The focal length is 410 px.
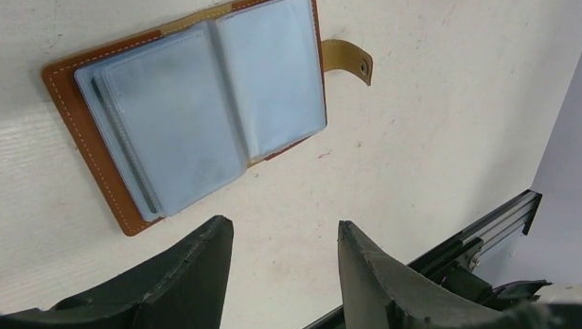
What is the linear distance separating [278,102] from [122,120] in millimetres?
97

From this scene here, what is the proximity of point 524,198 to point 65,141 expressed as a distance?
2.446ft

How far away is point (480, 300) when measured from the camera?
20.97 inches

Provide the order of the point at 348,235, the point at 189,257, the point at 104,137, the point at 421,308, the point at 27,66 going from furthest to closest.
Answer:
the point at 104,137 → the point at 27,66 → the point at 348,235 → the point at 189,257 → the point at 421,308

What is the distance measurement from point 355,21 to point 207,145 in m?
0.14

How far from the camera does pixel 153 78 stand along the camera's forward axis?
20.5 centimetres

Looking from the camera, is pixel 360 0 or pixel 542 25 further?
pixel 542 25

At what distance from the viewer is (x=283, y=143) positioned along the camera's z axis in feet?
0.92

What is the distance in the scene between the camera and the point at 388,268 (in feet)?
0.31

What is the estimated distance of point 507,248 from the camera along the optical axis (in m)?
0.77

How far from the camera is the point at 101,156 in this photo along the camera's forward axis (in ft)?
0.69

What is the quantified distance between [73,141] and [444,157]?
381 mm

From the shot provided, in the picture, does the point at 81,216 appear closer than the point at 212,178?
Yes

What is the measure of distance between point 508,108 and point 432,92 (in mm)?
193

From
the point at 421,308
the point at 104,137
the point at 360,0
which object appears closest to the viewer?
the point at 421,308

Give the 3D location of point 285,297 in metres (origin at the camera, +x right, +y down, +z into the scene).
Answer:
(-0.005, 0.122, 0.371)

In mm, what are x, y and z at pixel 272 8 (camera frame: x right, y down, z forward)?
(-11, -88, 234)

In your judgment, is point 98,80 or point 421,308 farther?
point 98,80

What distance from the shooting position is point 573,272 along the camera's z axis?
28.59 inches

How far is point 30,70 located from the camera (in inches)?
7.13

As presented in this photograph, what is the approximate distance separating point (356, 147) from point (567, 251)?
611mm

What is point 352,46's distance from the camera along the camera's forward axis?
276mm

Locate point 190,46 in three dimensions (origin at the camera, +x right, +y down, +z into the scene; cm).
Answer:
(-5.1, -6.0, 21.1)
